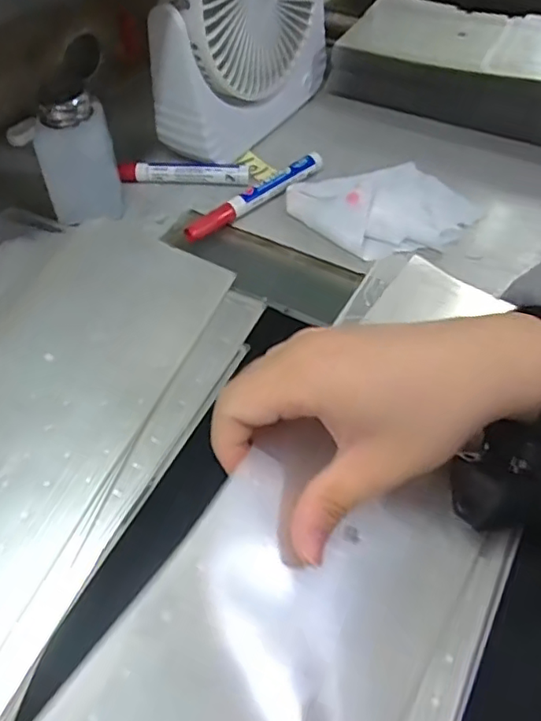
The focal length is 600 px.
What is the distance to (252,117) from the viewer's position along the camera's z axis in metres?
0.53

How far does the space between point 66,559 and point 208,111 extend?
0.36 metres

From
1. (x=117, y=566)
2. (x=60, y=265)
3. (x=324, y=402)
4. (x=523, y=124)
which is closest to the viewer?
(x=324, y=402)

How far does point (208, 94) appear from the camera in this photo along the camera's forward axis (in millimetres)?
480

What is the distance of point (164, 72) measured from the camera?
46.7cm

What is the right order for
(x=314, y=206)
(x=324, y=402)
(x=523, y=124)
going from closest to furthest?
1. (x=324, y=402)
2. (x=314, y=206)
3. (x=523, y=124)

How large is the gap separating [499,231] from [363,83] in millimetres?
221

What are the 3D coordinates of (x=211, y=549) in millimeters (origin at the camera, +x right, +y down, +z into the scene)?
(-25, 80, 256)

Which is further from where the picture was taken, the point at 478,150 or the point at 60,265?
the point at 478,150

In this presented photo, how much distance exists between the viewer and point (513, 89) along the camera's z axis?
516 mm

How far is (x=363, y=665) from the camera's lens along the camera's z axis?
0.846ft

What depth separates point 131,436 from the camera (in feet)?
1.12

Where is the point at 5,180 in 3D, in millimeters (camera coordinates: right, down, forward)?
(-251, -171, 550)

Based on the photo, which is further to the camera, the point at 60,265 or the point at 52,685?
the point at 60,265

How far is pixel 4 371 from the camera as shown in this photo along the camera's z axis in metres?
0.35

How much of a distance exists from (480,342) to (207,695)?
18.4 centimetres

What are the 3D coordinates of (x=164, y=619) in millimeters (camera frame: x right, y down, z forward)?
(-42, 101, 237)

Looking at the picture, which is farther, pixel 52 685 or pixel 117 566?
pixel 117 566

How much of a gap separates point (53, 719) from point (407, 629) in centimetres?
14.9

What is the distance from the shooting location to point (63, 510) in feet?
1.01

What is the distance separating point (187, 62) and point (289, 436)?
1.050 feet

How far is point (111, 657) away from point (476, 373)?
184 millimetres

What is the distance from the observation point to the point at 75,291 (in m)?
0.40
